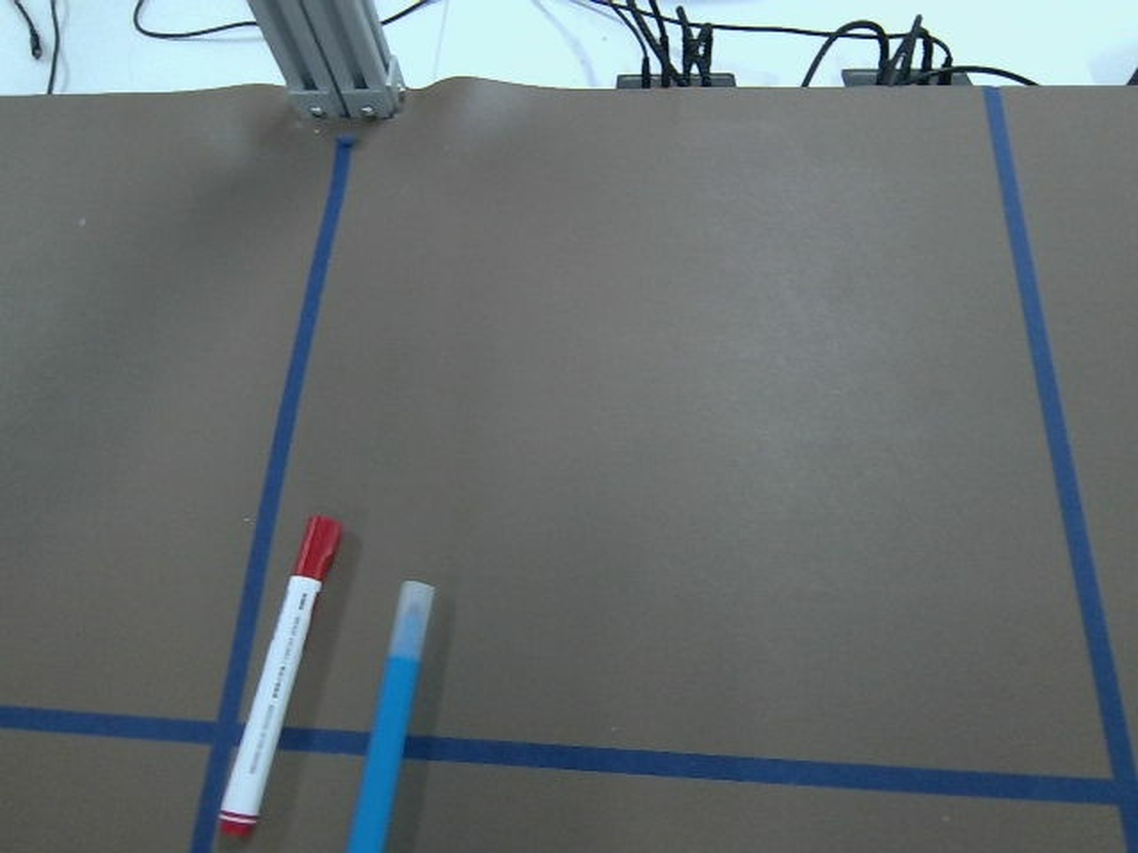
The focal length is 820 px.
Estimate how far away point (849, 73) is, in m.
0.633
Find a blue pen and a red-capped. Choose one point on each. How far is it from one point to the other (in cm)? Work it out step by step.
Blue pen: pixel (413, 613), depth ≈ 38.6 cm
Red-capped: pixel (322, 537), depth ≈ 40.5 cm
Difference in the image plane ≈ 5.9 cm
Depth difference = 40.5 - 38.6 = 1.9 cm
Distance = √(difference in the image plane² + depth difference²) = √(5.9² + 1.9²) = 6.2 cm
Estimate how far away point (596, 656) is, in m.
0.382
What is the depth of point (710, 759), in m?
0.360
